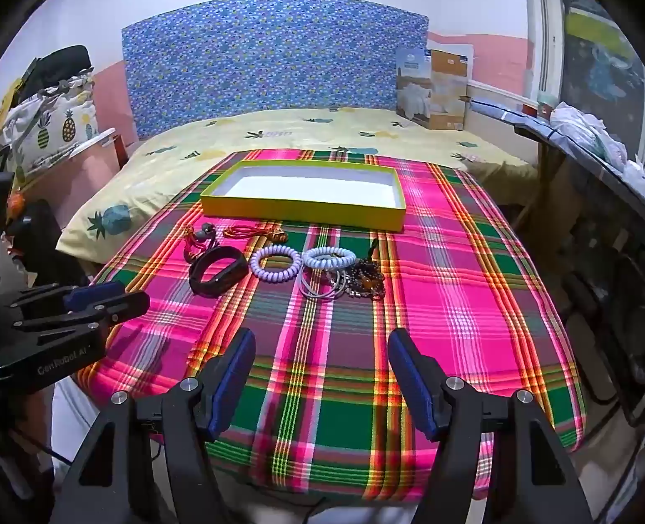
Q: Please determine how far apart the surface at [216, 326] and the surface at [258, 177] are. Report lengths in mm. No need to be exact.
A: 317 mm
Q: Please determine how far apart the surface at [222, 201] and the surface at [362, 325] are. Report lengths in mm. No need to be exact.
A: 243 mm
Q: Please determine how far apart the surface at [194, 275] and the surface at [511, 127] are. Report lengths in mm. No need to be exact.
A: 1557 mm
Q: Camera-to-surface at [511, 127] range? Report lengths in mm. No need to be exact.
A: 961 mm
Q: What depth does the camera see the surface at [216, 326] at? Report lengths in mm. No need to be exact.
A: 205 mm
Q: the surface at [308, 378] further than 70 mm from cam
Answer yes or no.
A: yes
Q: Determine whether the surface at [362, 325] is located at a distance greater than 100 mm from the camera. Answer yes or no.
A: yes
